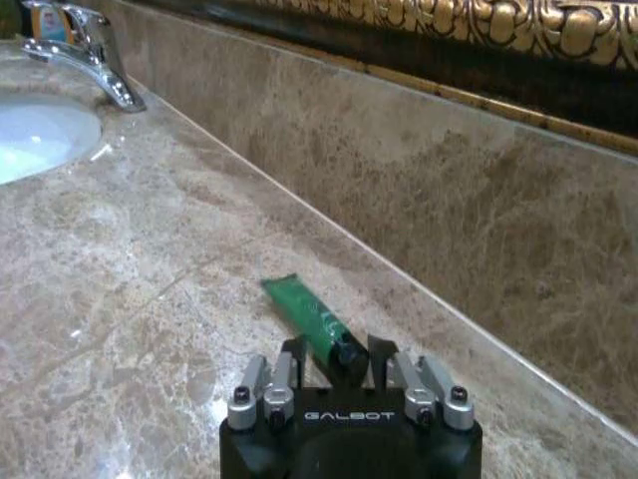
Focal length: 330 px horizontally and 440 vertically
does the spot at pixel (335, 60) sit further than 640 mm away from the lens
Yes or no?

No.

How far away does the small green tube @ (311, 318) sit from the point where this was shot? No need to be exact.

236 mm.

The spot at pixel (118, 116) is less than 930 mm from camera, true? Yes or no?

Yes.

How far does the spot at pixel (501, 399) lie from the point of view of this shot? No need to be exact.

212 mm.

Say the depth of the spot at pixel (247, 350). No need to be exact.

234 mm.

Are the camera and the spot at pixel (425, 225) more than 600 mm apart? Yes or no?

No.

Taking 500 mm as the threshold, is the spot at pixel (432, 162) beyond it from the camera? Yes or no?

No.

